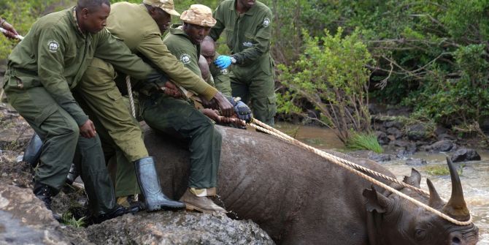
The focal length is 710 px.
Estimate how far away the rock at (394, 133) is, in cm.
1580.5
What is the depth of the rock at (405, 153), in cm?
1420.7
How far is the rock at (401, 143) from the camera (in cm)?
1511.7
